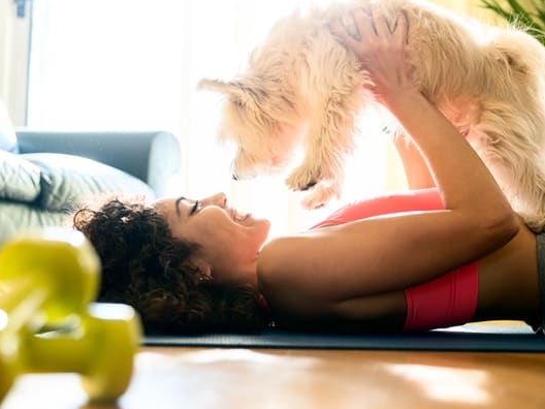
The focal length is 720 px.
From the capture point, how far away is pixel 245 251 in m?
1.57

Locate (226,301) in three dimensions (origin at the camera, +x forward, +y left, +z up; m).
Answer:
(1.56, 0.10, -0.21)

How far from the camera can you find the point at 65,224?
1.72 m

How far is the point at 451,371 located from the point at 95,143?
274 centimetres

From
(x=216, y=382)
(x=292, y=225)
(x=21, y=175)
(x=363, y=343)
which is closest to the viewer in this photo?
(x=216, y=382)

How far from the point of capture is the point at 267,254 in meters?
1.45

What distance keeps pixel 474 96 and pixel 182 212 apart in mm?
684

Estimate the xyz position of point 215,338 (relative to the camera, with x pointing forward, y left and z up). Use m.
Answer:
(1.44, 0.11, -0.27)

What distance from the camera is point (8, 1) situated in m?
4.70

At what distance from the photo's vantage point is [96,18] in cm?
461

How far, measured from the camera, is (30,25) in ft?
15.4

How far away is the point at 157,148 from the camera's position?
11.3ft

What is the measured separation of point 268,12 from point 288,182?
2.94 m

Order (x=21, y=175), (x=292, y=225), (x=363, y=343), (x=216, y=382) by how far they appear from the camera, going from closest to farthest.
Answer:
(x=216, y=382) → (x=363, y=343) → (x=21, y=175) → (x=292, y=225)

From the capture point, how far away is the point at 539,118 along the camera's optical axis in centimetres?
156

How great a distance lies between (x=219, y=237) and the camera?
60.8 inches

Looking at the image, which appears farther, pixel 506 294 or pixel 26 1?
pixel 26 1

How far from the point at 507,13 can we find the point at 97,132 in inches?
82.9

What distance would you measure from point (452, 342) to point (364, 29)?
67cm

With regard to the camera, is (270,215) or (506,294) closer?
(506,294)

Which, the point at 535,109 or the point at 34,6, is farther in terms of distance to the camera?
the point at 34,6

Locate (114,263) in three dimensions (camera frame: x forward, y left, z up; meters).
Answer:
(1.54, 0.34, -0.13)

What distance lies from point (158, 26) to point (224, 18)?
44 cm
